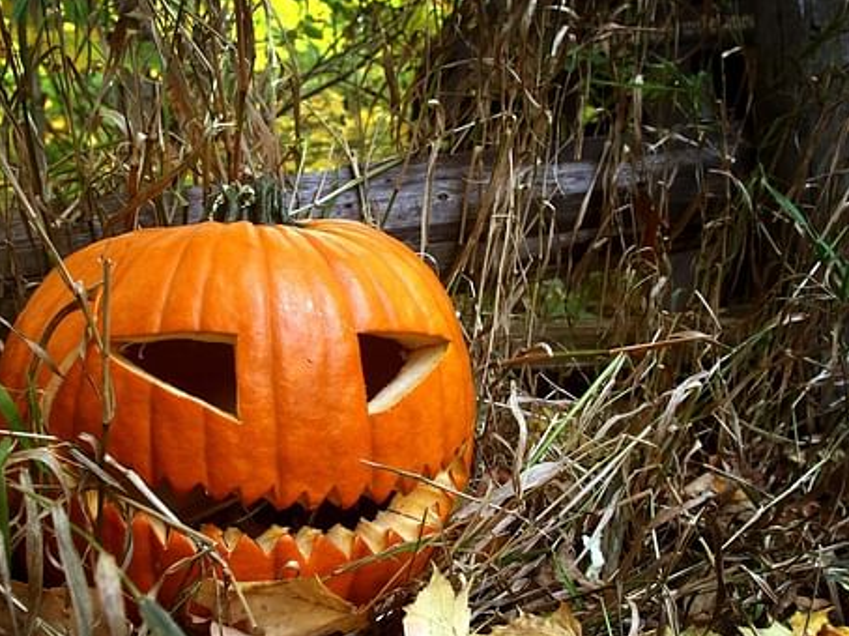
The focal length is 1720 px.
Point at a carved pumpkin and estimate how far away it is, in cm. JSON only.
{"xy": [259, 397], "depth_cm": 113.7}
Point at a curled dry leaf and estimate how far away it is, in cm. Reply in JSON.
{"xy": [285, 612], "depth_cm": 110.1}
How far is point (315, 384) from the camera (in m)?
1.146
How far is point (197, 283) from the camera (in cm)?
115.1
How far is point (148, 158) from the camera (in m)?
1.376
